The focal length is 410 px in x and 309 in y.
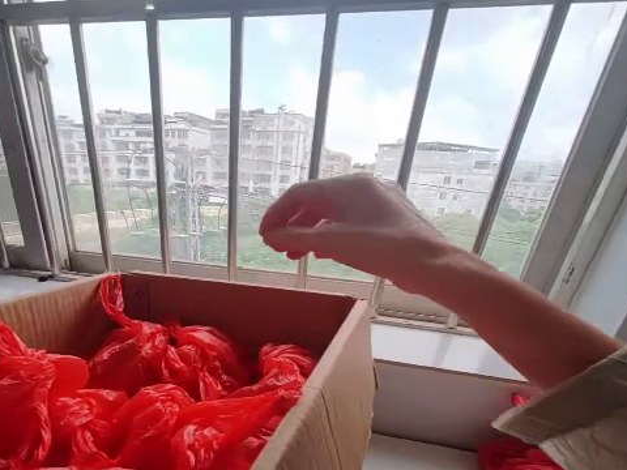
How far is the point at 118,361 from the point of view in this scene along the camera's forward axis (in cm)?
38.6

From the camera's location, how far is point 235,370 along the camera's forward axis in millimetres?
416

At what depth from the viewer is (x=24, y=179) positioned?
82.6cm

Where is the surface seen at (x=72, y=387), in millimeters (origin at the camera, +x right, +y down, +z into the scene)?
(-198, 160, 298)

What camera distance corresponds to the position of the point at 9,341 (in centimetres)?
31.0

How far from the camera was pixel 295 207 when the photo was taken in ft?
0.852

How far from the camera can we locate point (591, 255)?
0.587m

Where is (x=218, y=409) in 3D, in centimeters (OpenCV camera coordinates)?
(-6.9, 16.5, 26.7)

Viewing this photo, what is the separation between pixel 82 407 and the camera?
27.4 cm

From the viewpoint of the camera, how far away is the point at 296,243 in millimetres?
243

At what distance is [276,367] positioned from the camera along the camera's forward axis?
1.200 ft
